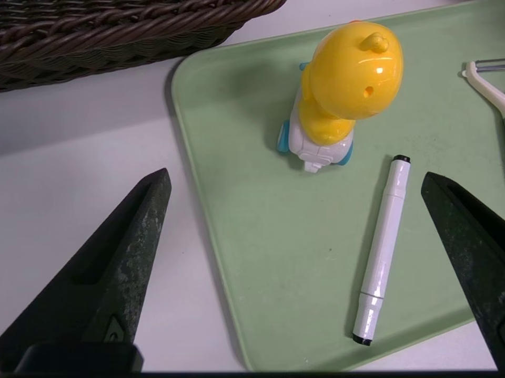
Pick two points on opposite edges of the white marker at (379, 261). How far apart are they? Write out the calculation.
Physical size ≈ 15.2 cm
Edges: (361, 343), (404, 156)
Size in pixels = √((404 - 361)² + (343 - 156)²) = 192 px
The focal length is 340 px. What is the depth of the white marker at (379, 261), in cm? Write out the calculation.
Depth = focal length × physical size / size in pixels = 340 × 15.2 / 192 = 26.9 cm
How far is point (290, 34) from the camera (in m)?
0.292
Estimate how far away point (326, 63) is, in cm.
18.4
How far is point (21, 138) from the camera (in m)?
0.257
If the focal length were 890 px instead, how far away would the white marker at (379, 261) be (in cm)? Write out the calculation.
Depth = focal length × physical size / size in pixels = 890 × 15.2 / 192 = 70.5 cm
